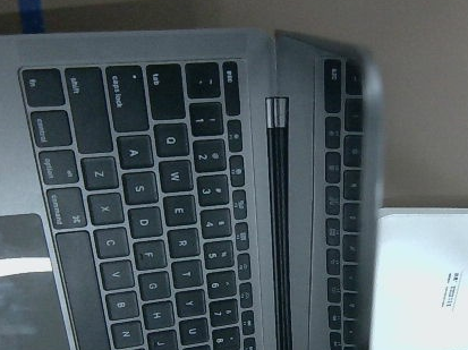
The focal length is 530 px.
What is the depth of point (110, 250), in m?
0.29
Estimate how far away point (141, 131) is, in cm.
28.1
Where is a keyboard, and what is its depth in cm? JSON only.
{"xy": [143, 158], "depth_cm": 28.5}
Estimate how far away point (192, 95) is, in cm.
28.6
